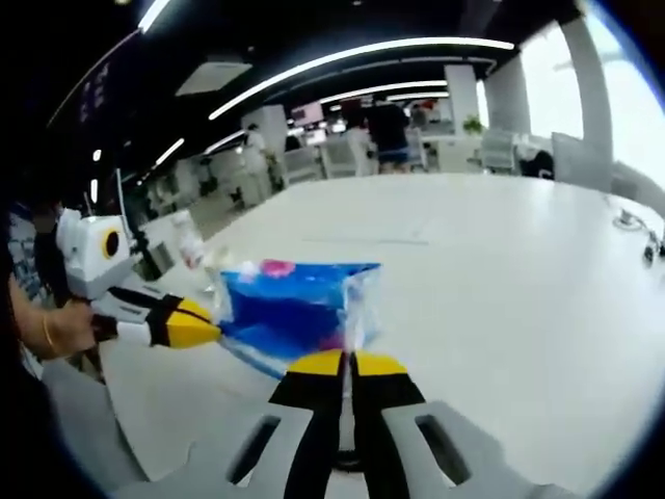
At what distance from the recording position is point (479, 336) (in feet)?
0.689

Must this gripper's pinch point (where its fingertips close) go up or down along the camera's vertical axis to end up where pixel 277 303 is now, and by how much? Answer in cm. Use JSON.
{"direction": "up", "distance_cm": 2.1}

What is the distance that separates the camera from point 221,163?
15.050ft

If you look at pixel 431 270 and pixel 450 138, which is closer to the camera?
pixel 431 270

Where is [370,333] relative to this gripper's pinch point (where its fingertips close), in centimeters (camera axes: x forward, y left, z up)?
(12.9, -2.2, -4.1)

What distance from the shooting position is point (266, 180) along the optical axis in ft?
11.185

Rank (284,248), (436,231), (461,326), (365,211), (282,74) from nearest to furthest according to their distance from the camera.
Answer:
(461,326) < (436,231) < (284,248) < (365,211) < (282,74)

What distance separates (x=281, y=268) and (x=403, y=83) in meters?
5.915

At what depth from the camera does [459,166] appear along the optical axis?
249.4 cm

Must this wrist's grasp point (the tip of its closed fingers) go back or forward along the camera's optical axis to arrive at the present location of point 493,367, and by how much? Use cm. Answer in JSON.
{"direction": "forward", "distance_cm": 4.3}

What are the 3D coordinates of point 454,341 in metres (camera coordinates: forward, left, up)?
(0.216, -0.127, -0.100)

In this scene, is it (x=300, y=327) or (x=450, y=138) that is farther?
(x=450, y=138)

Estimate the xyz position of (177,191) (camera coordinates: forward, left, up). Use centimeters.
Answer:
(422.7, 413.6, 155.5)

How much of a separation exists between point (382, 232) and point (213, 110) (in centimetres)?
533.6

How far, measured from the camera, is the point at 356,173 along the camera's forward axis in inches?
99.18

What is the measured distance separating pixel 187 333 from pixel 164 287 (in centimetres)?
50.5

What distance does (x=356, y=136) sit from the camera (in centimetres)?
234.1

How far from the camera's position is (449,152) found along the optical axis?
8.077 ft

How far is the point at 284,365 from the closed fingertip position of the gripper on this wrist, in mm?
59

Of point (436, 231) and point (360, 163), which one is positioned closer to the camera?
point (436, 231)

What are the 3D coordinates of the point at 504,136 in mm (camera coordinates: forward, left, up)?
(2036, -2137, 1554)

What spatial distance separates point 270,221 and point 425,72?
18.834 ft

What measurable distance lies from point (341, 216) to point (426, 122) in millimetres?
5230

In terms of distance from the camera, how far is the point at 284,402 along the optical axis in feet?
0.197

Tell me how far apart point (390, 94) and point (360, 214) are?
217.12 inches

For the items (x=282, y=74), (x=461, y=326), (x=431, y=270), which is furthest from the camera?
(x=282, y=74)

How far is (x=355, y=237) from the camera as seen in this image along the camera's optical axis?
18.81 inches
